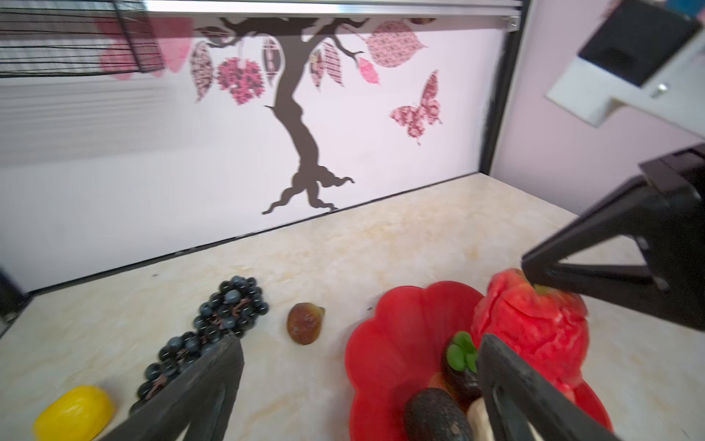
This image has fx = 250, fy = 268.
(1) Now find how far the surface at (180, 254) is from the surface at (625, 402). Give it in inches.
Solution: 29.1 in
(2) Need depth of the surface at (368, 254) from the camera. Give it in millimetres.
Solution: 505 mm
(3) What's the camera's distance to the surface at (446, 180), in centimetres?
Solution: 82.4 cm
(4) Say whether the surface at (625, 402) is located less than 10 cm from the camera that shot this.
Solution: no
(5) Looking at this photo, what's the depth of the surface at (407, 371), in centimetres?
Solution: 31.6 cm
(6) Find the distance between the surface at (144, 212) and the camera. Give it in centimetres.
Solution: 49.5 cm
